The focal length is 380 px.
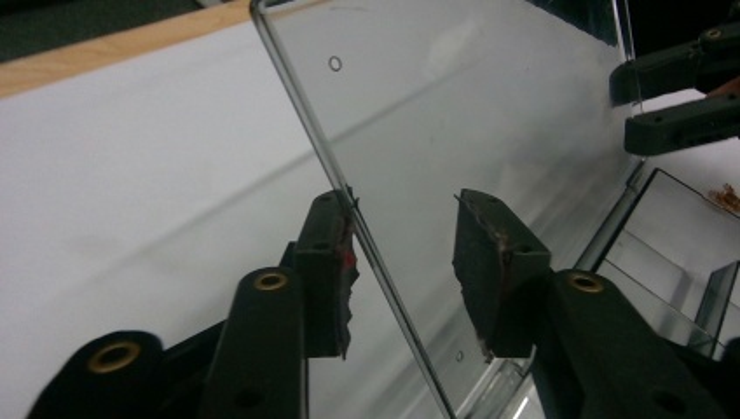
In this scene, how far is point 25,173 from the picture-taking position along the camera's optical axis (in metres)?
0.193

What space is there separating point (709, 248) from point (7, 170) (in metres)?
0.399

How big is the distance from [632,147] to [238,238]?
0.651 feet

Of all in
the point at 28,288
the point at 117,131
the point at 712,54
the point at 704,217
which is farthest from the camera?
the point at 704,217

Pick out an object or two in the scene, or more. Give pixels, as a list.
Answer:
- lid (454, 105)

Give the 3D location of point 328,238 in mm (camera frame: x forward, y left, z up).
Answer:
(80, 9, -6)

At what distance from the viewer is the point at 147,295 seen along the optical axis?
0.165 meters

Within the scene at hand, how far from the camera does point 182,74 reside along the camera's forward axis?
257mm

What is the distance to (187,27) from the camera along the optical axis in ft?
0.998

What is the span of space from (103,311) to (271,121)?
0.456 ft

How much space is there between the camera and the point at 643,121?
6.77 inches

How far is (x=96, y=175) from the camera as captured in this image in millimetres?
199

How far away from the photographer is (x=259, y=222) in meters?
0.196

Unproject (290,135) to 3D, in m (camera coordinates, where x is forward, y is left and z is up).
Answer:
(0.238, 0.050, 0.047)

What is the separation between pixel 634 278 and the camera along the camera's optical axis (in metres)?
0.209

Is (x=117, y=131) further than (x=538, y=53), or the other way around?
(x=117, y=131)

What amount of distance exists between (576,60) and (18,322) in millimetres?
271

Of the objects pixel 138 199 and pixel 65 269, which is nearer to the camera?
pixel 65 269
